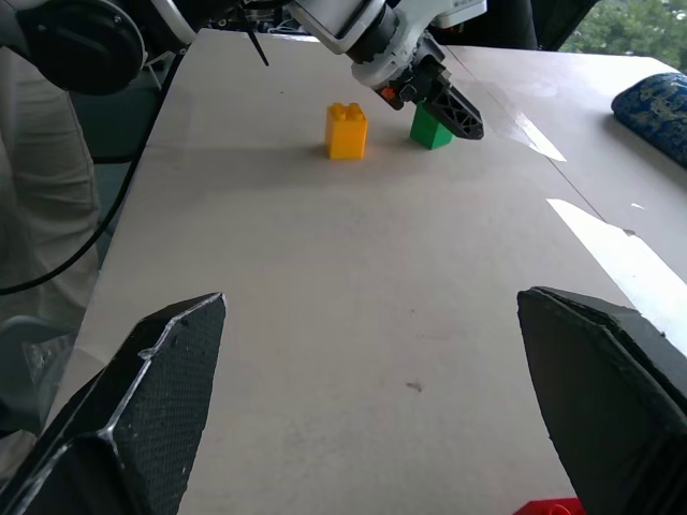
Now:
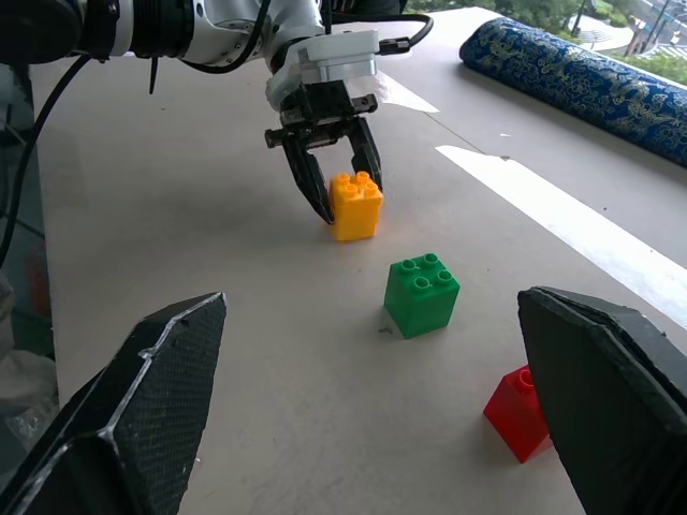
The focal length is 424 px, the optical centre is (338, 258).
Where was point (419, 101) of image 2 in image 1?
[546, 145]
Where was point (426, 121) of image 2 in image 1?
[547, 168]
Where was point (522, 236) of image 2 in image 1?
hidden
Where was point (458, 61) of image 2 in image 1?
[608, 112]
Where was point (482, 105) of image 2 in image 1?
[620, 166]
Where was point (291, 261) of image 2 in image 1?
[344, 275]
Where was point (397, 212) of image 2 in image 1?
[477, 258]
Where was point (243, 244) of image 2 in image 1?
[304, 243]
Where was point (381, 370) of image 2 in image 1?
[394, 426]
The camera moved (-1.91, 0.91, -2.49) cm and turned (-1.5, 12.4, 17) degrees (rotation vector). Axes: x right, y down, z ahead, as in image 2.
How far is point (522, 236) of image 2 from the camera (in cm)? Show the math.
Match in image 1: hidden, so can't triangulate
Depth by eye ~ 31.8 cm
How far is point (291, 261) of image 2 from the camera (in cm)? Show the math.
Match in image 1: (344, 275)
Lens distortion: small
With the camera's turn undone = (344, 275) rotated by (1.5, -12.4, -17) degrees = (256, 275)
Shift in x = 256 - 291 = -35 px
Pixels from centre = 256 - 338 = -82 px
Depth = (focal length * move right - pixels from centre * move ahead) / shift = (424 * (-1.91) - (-82) * (-2.49)) / (-35) = (-809.84 - 204.18) / (-35) = -1014.02 / (-35) = 29.0 cm
